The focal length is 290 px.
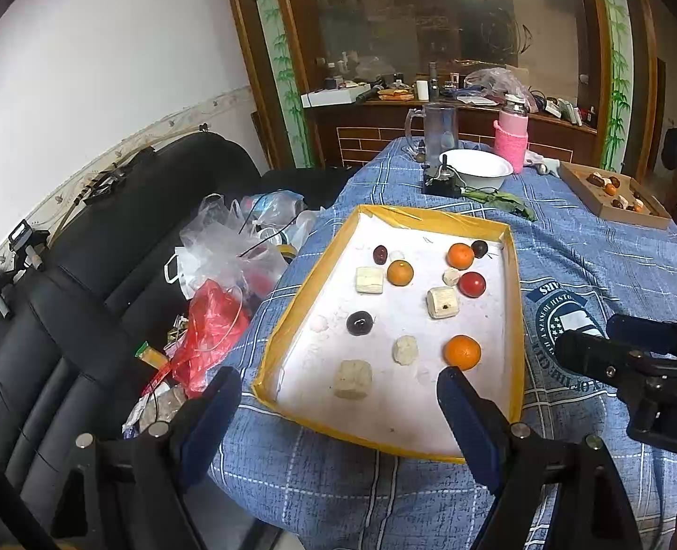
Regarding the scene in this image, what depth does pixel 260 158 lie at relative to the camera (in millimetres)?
1471

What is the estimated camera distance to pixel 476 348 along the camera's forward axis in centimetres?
24.3

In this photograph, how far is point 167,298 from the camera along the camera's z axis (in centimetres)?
77.0

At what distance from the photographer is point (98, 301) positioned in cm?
60.5

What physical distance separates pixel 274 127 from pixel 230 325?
109.5 centimetres

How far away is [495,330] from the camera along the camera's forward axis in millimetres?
278

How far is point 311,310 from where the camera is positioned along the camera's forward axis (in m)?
0.331

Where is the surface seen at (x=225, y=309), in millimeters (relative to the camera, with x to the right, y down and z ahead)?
(-251, 75, 608)

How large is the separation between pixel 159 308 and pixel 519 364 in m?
0.881

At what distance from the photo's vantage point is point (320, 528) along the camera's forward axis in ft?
0.515

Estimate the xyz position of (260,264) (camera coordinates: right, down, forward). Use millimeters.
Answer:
(-196, -28, 711)

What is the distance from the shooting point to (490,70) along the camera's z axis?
0.760m

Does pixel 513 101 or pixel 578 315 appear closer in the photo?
pixel 578 315

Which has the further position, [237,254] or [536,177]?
[237,254]

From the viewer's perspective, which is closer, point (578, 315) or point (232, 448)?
point (232, 448)

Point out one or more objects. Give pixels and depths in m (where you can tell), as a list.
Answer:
- pink flask (512, 136): 0.490 m
- dark plum (360, 323): 0.295 m
- white bowl (476, 169)
- cardboard box (623, 207)
- yellow-rimmed tray (514, 295): 0.280 m
- red fruit (472, 283): 0.307 m

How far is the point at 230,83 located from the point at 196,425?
1.645 meters

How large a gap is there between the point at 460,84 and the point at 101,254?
145.0cm
